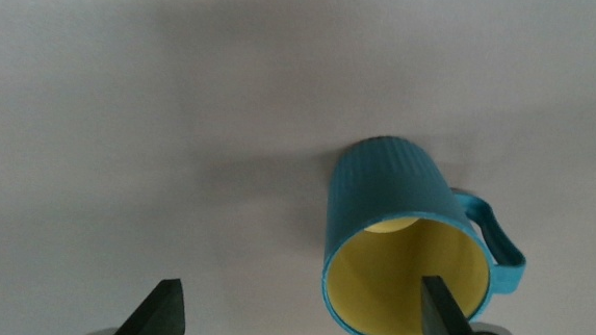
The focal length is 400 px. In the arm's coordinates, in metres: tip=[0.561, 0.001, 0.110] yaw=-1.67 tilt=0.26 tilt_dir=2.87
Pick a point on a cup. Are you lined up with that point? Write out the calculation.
Cup: at (387, 253)
Spot straight below the gripper: (318, 166)
Offset right in the picture ≈ 0.046 m
Offset up in the picture ≈ -0.054 m
Picture right, in the arm's axes = (cos(yaw), sin(yaw)) = (cos(-1.67), sin(-1.67)) = (-0.099, -0.995)
Picture up, in the arm's axes = (-sin(yaw), cos(yaw)) = (0.995, -0.099)
Move = offset right × picture right + offset up × picture up = 0.046 × (-0.099, -0.995) + (-0.054) × (0.995, -0.099) = (-0.058, -0.040) m
Target = tip + move = (0.561, 0.001) + (-0.058, -0.040) = (0.503, -0.039) m
Length of the move = √((-0.058)² + (-0.040)²) = 0.070 m
Lined up (within 0.02 m)? 0.070 ≥ 0.02, so no
